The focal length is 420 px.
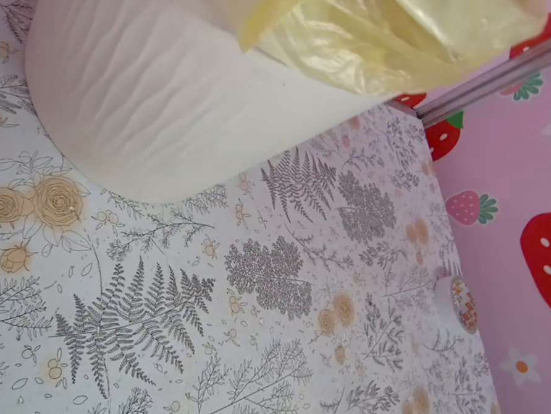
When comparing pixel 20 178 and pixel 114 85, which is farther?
pixel 20 178

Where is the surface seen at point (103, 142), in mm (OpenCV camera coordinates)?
(-130, -45, 295)

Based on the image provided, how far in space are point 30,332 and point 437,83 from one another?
298 mm

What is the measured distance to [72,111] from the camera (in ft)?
0.95

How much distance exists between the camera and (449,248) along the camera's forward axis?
813 millimetres

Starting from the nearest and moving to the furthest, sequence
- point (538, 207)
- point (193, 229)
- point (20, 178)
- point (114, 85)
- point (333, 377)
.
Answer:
point (114, 85), point (20, 178), point (193, 229), point (333, 377), point (538, 207)

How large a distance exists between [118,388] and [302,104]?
245mm

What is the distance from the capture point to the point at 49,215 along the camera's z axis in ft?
1.02

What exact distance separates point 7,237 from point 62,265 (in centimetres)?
4.5

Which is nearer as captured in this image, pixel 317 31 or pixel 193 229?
pixel 317 31

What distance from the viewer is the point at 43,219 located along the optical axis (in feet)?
1.01

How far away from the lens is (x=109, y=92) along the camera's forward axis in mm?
257

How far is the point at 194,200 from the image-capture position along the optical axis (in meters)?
0.42

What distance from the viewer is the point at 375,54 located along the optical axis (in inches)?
7.47

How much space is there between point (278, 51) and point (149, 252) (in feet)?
0.80

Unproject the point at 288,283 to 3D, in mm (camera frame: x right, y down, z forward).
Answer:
(11, 83, 486)

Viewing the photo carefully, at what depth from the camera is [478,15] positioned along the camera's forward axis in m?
0.17

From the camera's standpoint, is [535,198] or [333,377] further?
[535,198]

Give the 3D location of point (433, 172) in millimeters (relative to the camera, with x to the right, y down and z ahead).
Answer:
(299, -61, 868)

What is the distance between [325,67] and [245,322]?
293mm

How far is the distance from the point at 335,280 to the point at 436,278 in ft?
0.91

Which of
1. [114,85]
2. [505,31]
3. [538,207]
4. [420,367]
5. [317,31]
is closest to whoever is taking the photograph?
[317,31]

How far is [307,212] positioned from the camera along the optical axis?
548 mm
